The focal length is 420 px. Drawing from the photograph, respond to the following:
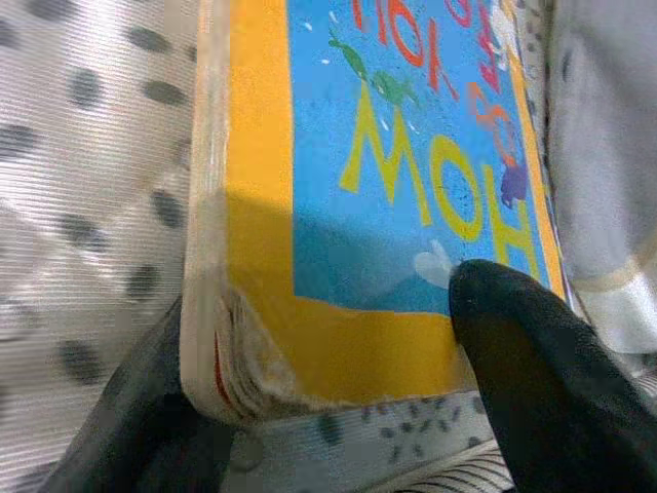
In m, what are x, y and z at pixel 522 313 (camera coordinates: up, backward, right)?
(-0.012, -0.074, 0.034)

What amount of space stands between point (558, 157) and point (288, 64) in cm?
17.3

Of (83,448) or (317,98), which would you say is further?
(317,98)

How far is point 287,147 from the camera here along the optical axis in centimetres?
7.8

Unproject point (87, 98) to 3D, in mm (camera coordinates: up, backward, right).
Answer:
(31, -85, -50)

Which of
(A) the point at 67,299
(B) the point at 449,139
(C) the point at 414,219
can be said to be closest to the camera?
(A) the point at 67,299

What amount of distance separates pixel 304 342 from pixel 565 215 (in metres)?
0.180

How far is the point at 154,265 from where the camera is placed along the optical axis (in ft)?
0.288

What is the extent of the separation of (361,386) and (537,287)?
1.55 inches

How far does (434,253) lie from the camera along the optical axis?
103 mm

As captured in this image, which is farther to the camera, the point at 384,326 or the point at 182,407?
the point at 384,326

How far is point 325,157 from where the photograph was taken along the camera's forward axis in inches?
3.31

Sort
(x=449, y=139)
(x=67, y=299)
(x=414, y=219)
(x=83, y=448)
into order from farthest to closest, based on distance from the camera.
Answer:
(x=449, y=139), (x=414, y=219), (x=67, y=299), (x=83, y=448)

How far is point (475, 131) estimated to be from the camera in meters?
0.143

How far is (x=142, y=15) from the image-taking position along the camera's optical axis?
9.4cm

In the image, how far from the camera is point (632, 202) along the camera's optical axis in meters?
0.197

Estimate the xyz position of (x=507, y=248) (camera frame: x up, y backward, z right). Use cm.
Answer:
(-0.1, -14.3, 6.0)

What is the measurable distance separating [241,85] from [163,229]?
36 millimetres

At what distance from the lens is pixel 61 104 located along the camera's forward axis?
0.082 metres

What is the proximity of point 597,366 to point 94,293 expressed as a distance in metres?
0.089

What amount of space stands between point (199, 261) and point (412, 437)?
0.103 meters

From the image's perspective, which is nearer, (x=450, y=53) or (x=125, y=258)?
(x=125, y=258)

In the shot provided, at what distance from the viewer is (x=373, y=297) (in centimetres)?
8.4
